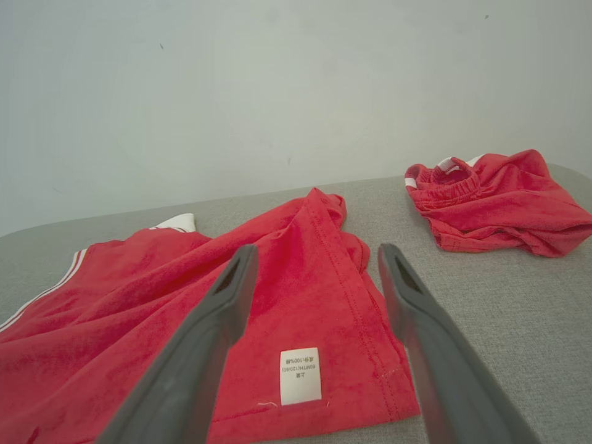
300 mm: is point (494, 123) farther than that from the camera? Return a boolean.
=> True
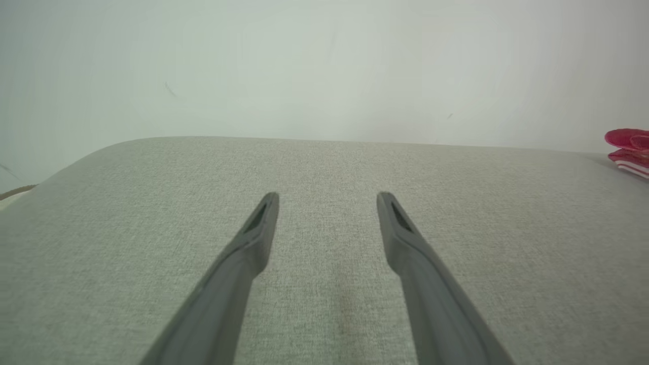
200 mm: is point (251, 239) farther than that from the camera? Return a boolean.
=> False
